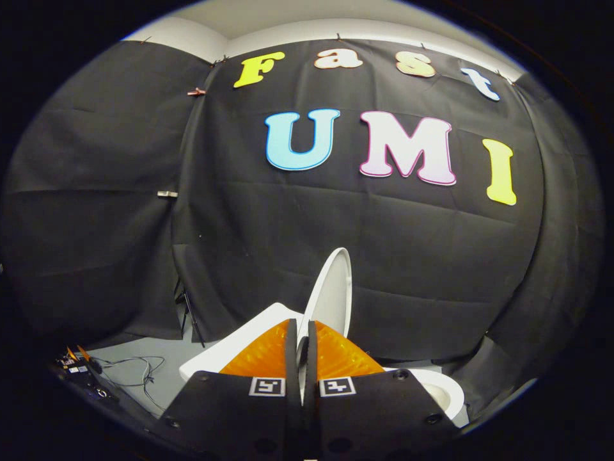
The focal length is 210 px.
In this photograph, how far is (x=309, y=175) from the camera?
2.512 ft

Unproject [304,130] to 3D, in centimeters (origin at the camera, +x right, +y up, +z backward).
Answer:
(-1.1, 46.9, -77.2)

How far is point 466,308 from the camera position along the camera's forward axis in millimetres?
596

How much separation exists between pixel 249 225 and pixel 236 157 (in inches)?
14.57

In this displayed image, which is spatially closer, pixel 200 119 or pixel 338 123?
pixel 338 123

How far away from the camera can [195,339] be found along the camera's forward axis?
3.557 ft

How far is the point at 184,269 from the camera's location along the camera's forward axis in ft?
3.296

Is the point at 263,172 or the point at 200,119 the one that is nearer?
the point at 263,172

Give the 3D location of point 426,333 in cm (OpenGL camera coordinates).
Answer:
(49.8, -48.3, -66.5)

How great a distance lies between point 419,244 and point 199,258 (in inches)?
40.92

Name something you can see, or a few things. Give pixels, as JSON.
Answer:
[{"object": "toilet", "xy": [439, 390]}]

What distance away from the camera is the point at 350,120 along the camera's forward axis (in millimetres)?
712

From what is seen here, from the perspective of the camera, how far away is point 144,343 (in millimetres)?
884

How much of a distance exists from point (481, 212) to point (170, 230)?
147.3 centimetres

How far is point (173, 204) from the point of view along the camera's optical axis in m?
1.000

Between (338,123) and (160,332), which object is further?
(160,332)

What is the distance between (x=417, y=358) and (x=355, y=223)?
31.57 inches

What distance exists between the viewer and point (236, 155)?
0.876m
